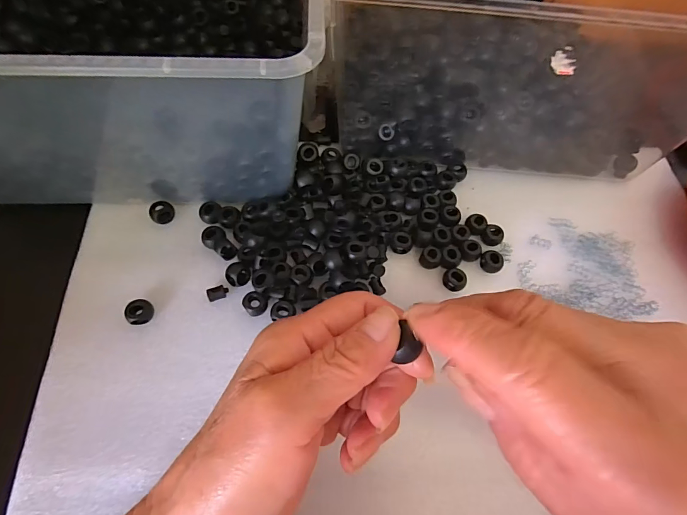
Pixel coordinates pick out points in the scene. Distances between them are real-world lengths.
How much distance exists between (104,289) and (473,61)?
0.375 meters

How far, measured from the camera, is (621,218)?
0.378 meters

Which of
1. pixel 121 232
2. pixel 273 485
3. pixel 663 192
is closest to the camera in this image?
pixel 273 485

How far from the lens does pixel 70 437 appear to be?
0.268 m

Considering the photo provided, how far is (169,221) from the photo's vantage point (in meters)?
0.337

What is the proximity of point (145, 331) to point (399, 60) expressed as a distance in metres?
0.320

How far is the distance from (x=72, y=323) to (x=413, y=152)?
333 mm

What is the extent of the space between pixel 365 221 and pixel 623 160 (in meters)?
0.291

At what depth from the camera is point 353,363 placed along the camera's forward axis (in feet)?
0.472

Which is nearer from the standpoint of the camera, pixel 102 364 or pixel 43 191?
pixel 102 364

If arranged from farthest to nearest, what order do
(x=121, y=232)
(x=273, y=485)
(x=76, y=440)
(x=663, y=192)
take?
1. (x=663, y=192)
2. (x=121, y=232)
3. (x=76, y=440)
4. (x=273, y=485)

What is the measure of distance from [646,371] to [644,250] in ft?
1.087

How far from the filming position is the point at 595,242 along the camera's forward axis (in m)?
0.354

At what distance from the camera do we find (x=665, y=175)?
41.8 cm

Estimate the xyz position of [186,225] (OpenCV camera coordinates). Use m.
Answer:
(-0.138, -0.029, 0.336)

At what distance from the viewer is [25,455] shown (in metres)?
0.262

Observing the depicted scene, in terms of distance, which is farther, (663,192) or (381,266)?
(663,192)

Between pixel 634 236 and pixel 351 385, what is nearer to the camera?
pixel 351 385

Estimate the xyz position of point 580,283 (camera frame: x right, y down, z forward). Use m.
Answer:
(0.205, 0.023, 0.332)

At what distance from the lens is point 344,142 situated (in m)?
0.362

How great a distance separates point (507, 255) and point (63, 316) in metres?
0.373

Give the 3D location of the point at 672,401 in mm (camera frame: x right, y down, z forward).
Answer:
(82, 36, 95)

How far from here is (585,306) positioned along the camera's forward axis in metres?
0.321
